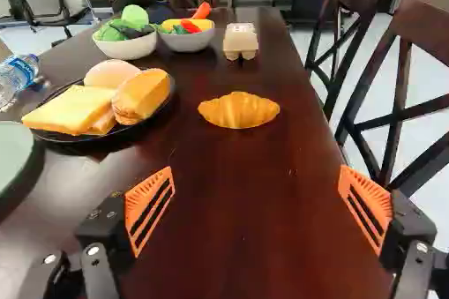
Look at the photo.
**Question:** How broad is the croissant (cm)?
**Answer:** 6.7 cm

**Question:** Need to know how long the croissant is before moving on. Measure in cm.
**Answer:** 14.8 cm

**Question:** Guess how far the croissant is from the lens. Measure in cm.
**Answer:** 35.5 cm

